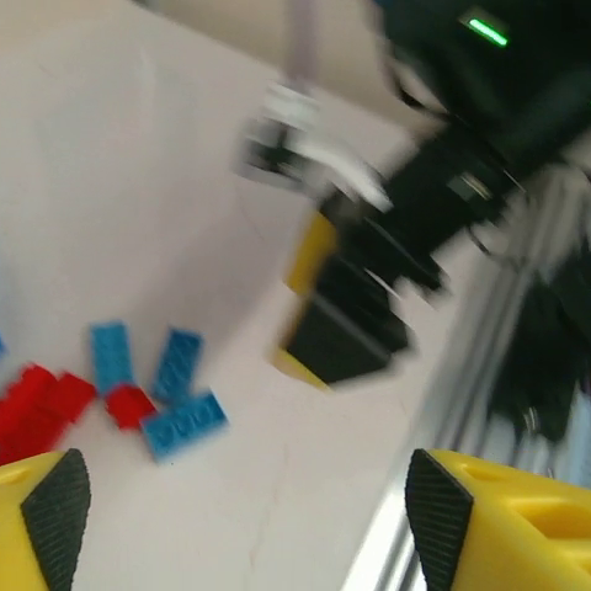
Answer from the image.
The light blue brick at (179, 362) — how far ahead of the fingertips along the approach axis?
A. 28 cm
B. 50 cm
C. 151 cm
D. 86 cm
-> A
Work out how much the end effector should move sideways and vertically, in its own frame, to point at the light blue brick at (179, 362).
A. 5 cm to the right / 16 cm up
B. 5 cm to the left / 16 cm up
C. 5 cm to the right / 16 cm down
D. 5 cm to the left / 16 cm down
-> D
